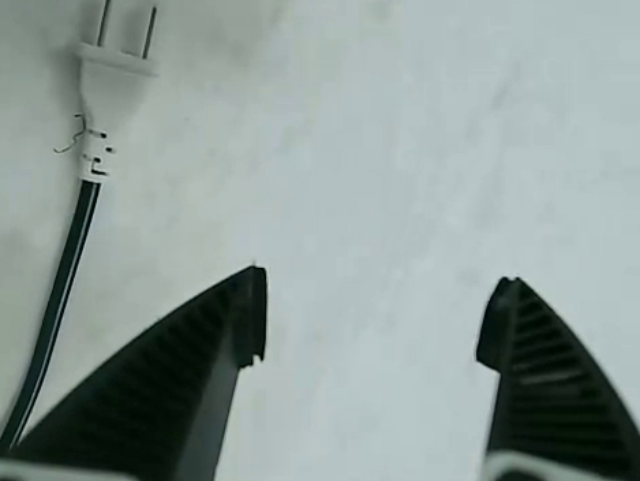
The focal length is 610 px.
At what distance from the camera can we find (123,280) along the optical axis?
193mm

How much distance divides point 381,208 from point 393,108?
34 mm

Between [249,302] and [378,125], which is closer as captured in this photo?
[249,302]

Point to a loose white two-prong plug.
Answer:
[118,55]

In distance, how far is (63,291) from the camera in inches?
7.41

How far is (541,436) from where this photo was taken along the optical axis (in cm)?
8.8

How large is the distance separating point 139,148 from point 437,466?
15.7 centimetres

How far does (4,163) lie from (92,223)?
3.0 cm

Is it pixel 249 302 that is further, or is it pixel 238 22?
pixel 238 22

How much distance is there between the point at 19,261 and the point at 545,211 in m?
0.178

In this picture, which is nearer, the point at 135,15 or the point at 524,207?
the point at 135,15

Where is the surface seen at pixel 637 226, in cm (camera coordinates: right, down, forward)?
(12.1, -0.6, 23.8)

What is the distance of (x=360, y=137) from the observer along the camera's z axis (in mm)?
204

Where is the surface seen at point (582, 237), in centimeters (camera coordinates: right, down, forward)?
(9.7, -0.1, 23.2)

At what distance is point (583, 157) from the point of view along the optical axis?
22.6 cm

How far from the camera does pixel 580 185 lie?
22.8 centimetres

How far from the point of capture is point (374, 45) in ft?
0.654

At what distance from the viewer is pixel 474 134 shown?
21.4 cm
